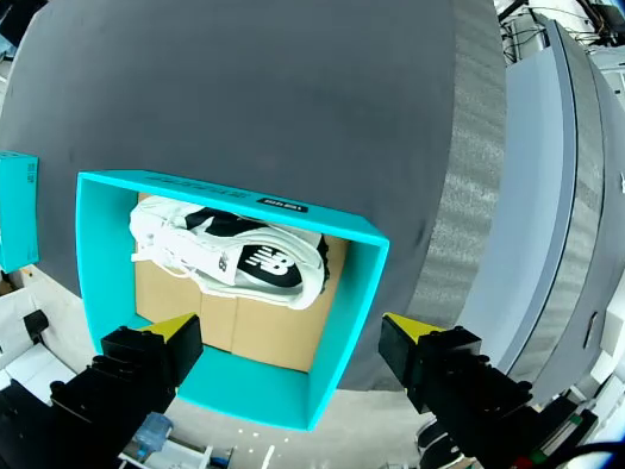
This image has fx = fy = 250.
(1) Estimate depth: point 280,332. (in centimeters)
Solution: About 39.4 centimeters from the camera.
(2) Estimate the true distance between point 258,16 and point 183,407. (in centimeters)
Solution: Best guess: 232.4 centimeters.
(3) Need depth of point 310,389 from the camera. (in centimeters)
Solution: Maybe 35.4 centimeters.
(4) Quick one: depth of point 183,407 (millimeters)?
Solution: Roughly 1476 millimeters.
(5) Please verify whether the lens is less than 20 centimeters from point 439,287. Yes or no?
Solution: no
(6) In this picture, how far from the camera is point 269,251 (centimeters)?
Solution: Close to 31.4 centimeters.
